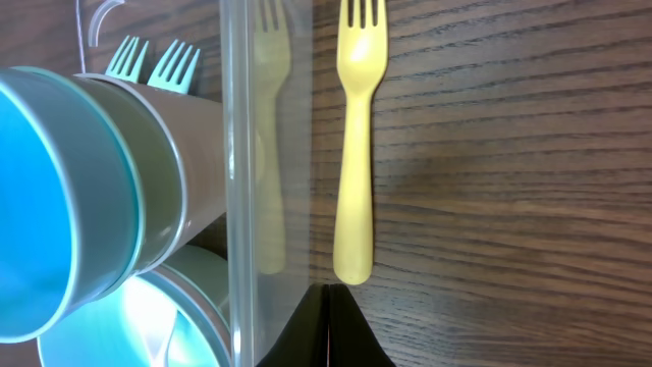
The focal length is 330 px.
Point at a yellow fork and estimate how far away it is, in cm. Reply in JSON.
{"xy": [361, 40], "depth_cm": 16.7}
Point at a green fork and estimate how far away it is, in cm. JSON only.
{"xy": [123, 69], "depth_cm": 20.1}
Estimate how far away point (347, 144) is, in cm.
17.8
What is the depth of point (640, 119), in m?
0.143
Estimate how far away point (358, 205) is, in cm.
18.3
